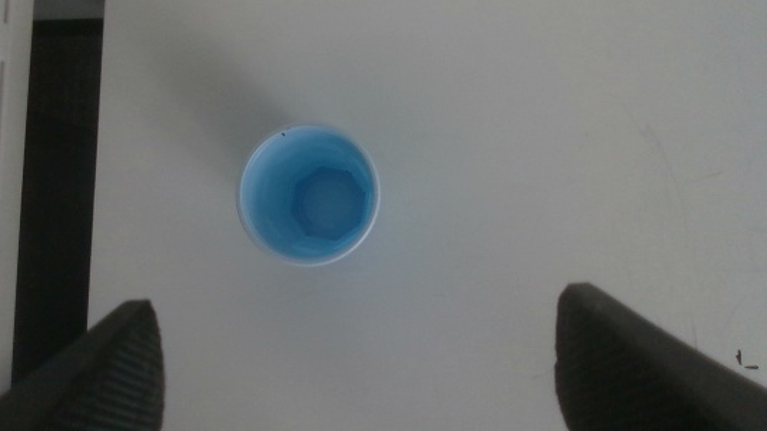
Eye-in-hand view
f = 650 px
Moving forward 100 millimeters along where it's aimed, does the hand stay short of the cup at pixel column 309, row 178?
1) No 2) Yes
2)
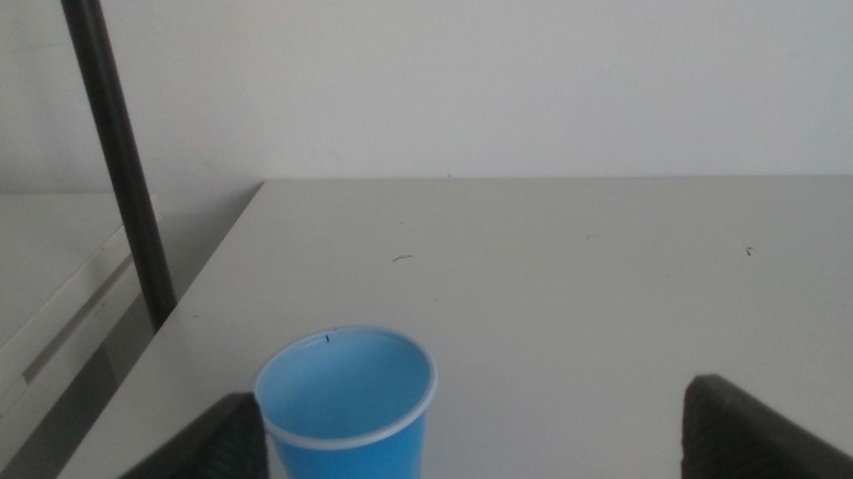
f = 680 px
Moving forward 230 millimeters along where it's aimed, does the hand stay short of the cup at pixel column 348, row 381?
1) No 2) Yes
1)
